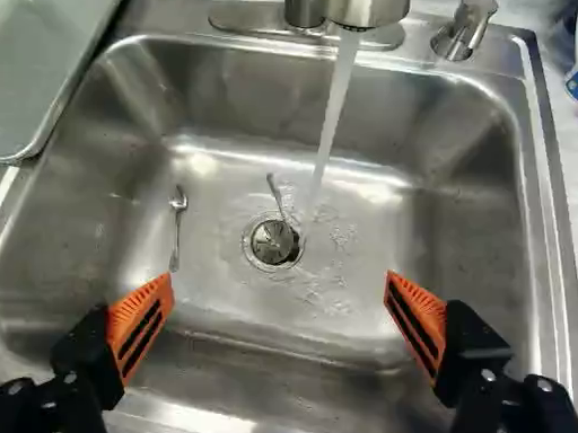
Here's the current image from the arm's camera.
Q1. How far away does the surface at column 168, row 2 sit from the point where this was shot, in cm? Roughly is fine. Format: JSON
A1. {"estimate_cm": 38}

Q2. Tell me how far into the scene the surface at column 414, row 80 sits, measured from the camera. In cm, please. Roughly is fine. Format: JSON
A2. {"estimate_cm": 35}

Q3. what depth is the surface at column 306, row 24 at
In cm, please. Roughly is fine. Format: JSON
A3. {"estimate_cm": 34}

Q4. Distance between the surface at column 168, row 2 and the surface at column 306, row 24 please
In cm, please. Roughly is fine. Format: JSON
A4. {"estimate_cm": 21}

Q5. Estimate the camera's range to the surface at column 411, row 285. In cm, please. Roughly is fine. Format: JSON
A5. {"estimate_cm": 16}

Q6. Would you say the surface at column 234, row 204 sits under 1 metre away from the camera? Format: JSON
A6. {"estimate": true}

